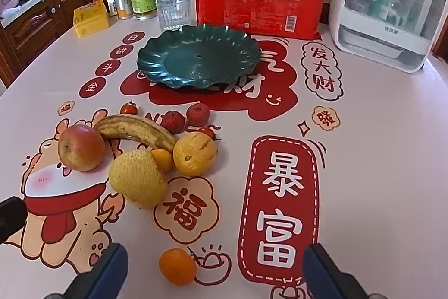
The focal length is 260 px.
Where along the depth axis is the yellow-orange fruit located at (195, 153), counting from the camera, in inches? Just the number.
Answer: 12.0
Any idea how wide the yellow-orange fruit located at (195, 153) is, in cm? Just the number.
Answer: 5.3
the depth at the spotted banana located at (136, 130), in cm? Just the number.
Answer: 35.0
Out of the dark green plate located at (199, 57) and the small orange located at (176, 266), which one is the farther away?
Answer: dark green plate
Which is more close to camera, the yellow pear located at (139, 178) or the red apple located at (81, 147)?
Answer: yellow pear
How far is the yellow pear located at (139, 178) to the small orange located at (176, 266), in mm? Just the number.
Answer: 99
